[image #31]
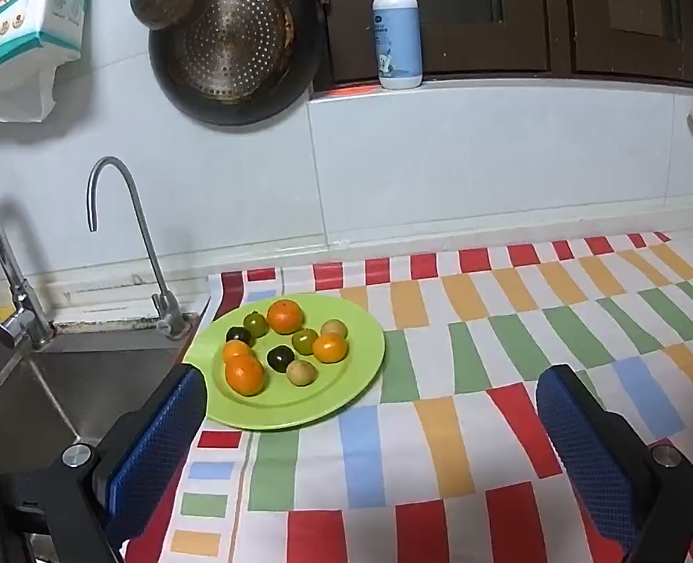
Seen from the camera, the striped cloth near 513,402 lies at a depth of 35.5cm.
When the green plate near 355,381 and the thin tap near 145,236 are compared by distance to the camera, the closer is the green plate.
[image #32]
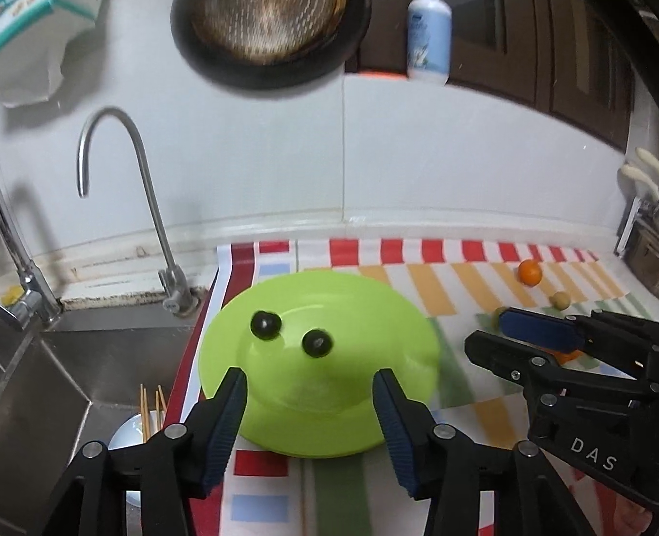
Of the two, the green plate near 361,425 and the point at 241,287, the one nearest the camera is the green plate near 361,425.
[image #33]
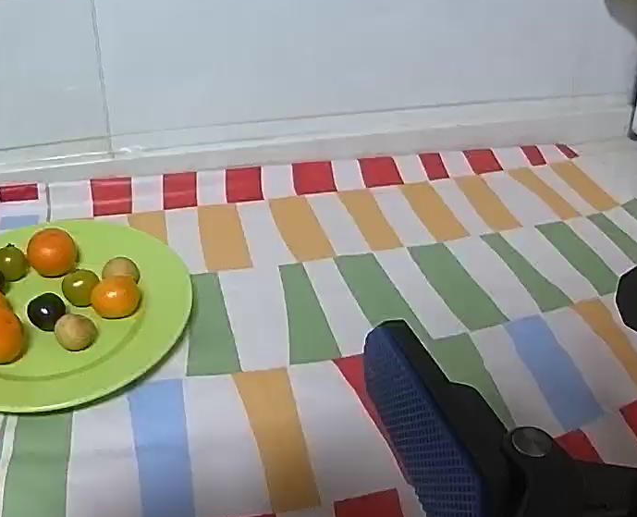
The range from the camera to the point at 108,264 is 42.1cm.
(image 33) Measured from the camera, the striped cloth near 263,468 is 31.6cm away.
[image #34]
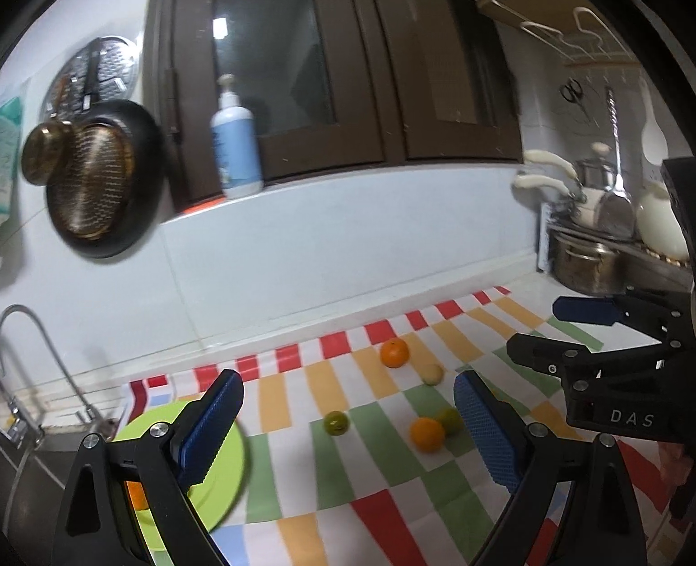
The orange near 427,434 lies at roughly 22.5cm from the camera.
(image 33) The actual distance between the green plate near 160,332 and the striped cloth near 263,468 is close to 12.4cm.
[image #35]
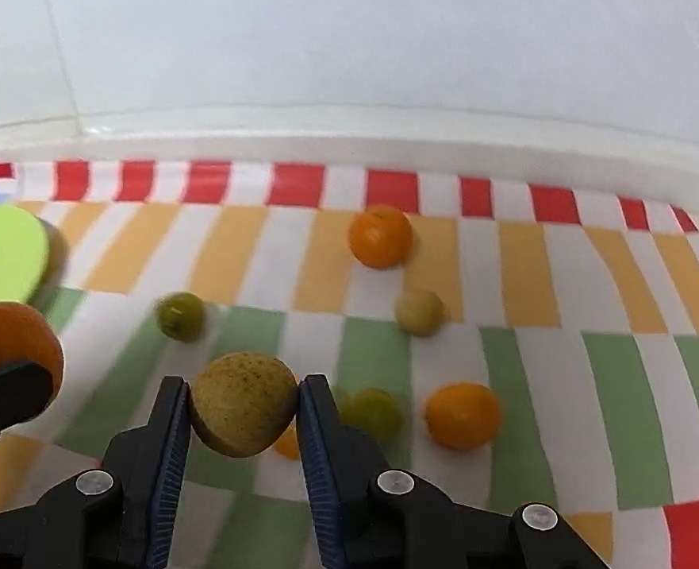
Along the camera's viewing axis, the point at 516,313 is 28.9cm out.
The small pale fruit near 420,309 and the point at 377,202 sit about 13.3cm from each other.
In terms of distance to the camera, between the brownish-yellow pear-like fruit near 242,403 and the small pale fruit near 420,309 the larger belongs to the small pale fruit.
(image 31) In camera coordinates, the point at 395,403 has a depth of 38.0cm.
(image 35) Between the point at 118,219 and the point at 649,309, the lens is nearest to the point at 649,309.
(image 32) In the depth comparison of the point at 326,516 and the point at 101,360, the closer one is the point at 326,516.
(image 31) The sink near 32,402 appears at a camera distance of 50.7cm.
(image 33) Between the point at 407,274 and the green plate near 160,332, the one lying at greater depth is the point at 407,274.
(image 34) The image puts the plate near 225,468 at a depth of 21.7cm.
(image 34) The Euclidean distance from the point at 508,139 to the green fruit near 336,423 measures 68.4cm.
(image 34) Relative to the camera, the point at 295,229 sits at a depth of 38.3cm.
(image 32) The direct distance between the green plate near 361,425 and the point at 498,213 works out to 41.5cm.
